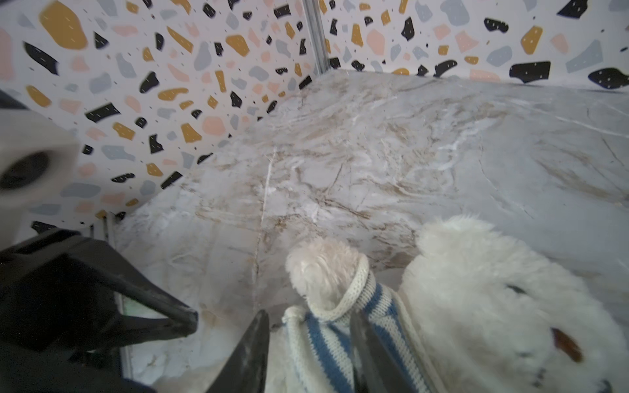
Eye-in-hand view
What's the z-distance of the surface at x=230, y=72 from the camera?
(A) 95mm (B) 321mm (C) 174mm (D) 591mm
D
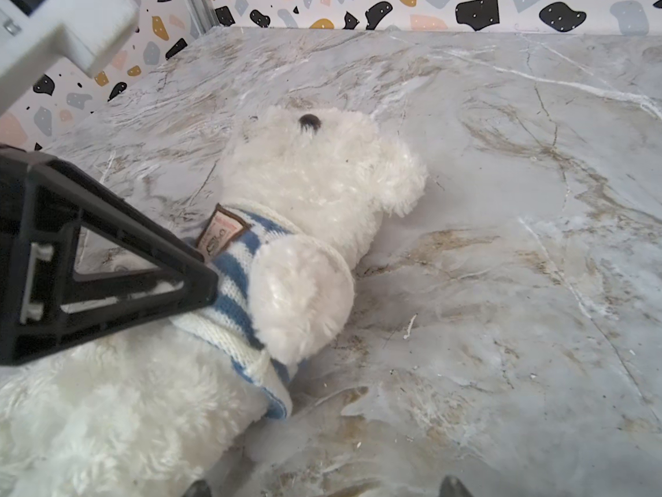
What's the z-distance of the surface at x=63, y=195 from the camera?
(A) 64mm (B) 286mm (C) 135mm
C
